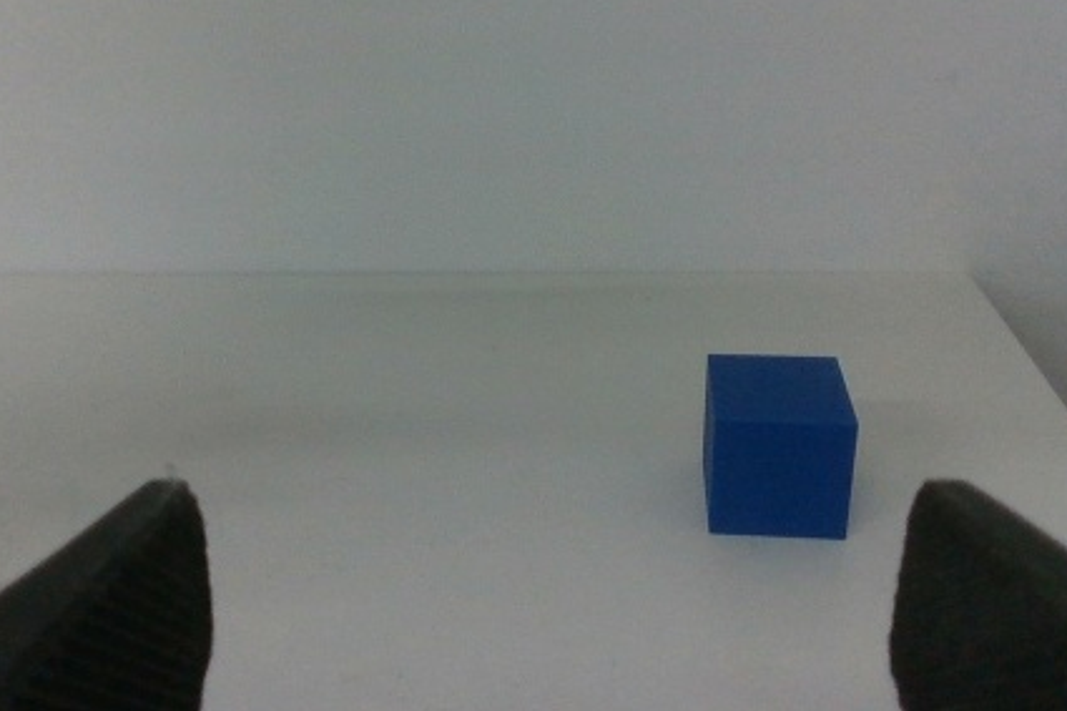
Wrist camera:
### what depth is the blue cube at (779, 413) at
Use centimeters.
The blue cube at (779, 413) sits about 41.3 cm away.

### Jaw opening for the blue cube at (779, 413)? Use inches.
Approximately 2.1 in.

